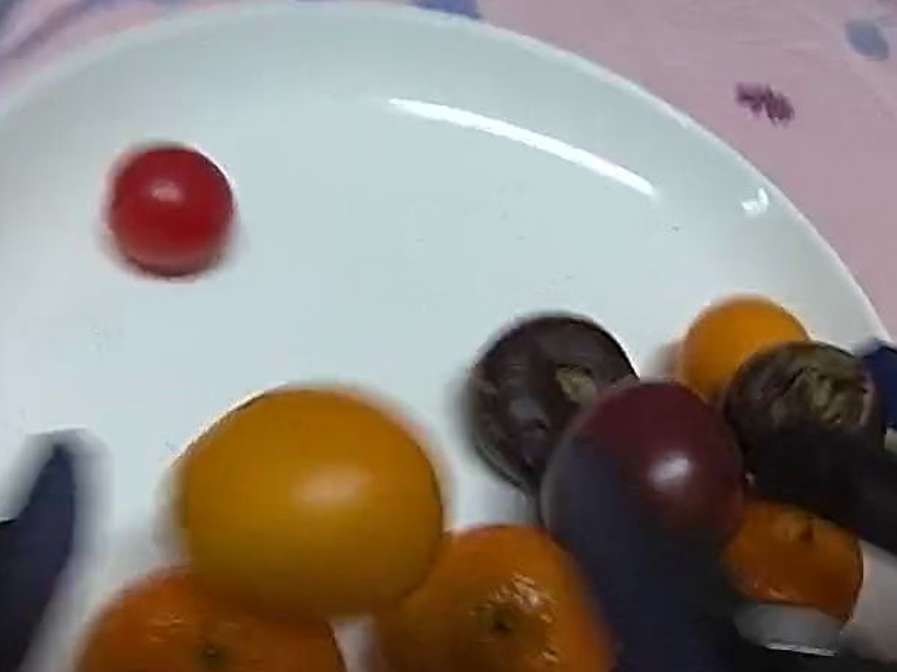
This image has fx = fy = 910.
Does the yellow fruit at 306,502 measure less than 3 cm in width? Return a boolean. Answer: false
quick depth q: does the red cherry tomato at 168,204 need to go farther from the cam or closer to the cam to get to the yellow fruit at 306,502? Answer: closer
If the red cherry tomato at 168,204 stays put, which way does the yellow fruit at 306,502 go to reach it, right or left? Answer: left
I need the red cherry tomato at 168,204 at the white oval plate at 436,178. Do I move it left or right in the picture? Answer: right
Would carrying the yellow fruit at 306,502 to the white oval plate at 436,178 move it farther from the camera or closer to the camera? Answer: farther
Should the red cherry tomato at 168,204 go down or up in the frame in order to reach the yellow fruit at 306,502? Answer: down
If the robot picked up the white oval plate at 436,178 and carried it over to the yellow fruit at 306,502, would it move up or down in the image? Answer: down
